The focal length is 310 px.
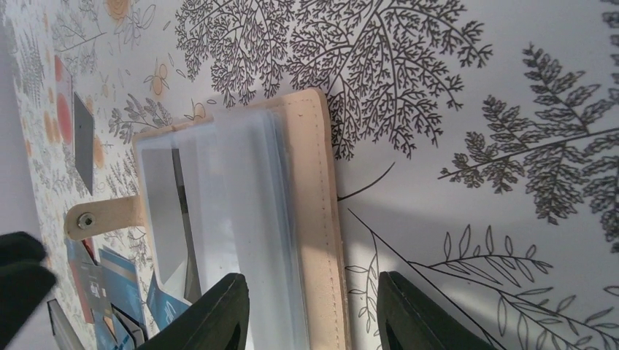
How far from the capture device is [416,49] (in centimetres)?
8.0

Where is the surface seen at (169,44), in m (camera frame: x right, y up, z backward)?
(-0.073, 0.069, -0.162)

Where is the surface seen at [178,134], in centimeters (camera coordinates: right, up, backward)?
(-6.4, 2.1, -15.1)

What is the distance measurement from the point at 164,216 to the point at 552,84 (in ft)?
0.591

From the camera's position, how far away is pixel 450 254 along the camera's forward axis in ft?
0.270

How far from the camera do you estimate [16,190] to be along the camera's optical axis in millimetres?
550

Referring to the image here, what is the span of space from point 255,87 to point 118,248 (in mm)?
232

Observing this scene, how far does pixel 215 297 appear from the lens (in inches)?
2.95

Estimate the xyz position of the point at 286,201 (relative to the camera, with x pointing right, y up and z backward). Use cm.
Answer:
(-0.9, -0.8, -11.1)

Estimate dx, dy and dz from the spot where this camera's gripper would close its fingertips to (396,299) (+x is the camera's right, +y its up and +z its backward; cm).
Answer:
(2.0, 0.3, 1.7)

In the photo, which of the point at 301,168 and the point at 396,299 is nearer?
the point at 396,299

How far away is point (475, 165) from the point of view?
0.075m

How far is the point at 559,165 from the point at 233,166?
0.312 ft

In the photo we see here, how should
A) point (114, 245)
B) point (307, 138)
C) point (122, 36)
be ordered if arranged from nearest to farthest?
point (307, 138), point (122, 36), point (114, 245)

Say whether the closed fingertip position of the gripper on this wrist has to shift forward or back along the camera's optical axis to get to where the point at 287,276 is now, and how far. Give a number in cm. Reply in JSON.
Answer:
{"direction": "forward", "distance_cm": 1.9}

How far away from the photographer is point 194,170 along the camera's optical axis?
145mm

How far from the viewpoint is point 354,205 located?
101mm

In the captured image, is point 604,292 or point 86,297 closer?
point 604,292

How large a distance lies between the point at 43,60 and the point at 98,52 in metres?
0.188

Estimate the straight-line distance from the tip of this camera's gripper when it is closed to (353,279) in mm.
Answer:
16

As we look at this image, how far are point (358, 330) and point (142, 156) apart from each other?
6.09 inches

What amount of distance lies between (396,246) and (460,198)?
0.079 ft

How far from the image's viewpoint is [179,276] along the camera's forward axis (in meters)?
0.177

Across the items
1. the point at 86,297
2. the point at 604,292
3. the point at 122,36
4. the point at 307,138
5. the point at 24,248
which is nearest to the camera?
the point at 604,292

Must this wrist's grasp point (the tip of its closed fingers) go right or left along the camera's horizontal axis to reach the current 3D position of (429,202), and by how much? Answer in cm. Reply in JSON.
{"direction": "right", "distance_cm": 3.0}

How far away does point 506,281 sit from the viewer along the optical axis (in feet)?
0.244

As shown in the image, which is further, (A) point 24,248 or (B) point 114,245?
(B) point 114,245
